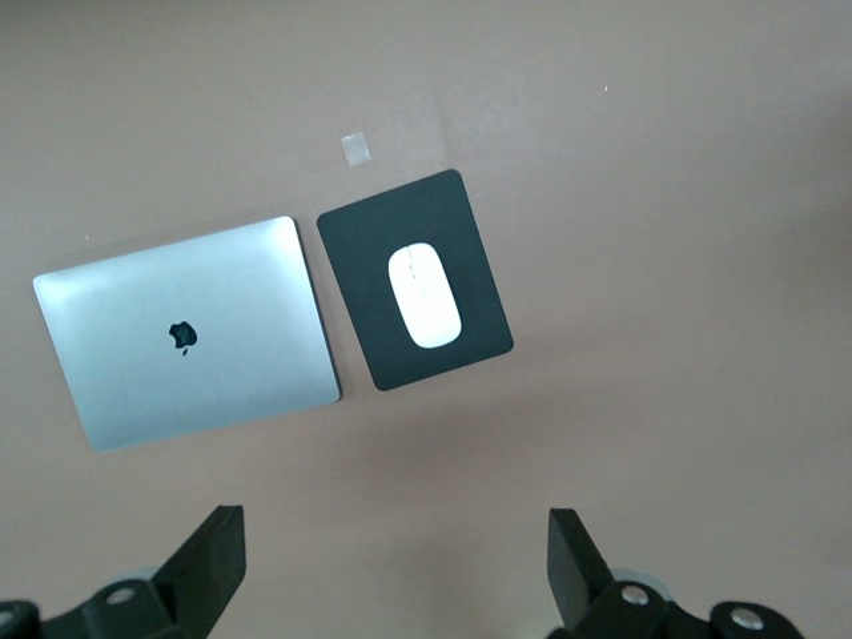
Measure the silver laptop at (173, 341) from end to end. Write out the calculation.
Actual span ≈ 30.3 cm
Edge pixels: (62, 369), (316, 307)
Apparent span = sqrt((316 - 62)^2 + (369 - 307)^2) = 261 px
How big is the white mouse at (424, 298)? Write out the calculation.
Actual span ≈ 11.4 cm
Edge pixels: (406, 247), (441, 345)
Apparent span = sqrt((441 - 406)^2 + (345 - 247)^2) = 104 px
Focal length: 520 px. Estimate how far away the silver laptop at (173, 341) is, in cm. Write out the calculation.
Distance = focal length * actual span / apparent span = 520 * 30.3 / 261 = 60.4 cm
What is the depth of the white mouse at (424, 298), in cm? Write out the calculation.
Distance = focal length * actual span / apparent span = 520 * 11.4 / 104 = 57.0 cm
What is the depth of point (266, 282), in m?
0.558
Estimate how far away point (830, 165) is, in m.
0.529
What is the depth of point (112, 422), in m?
0.593
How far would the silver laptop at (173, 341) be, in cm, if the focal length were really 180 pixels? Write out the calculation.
Distance = focal length * actual span / apparent span = 180 * 30.3 / 261 = 20.9 cm
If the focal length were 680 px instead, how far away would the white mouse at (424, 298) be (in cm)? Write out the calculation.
Distance = focal length * actual span / apparent span = 680 * 11.4 / 104 = 74.5 cm
